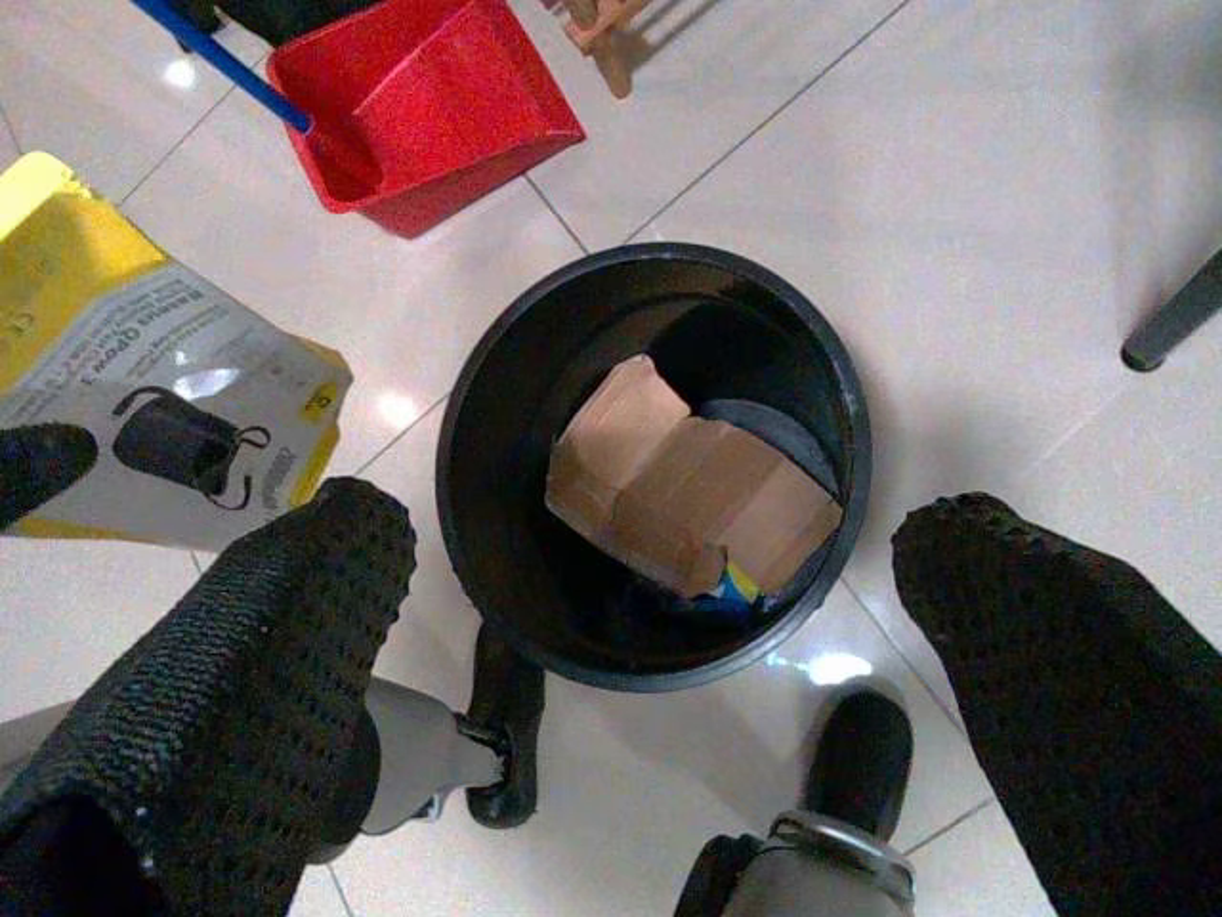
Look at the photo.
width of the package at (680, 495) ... 13.2 centimeters
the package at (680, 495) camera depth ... 59.8 centimeters
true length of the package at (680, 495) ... 20.4 centimeters
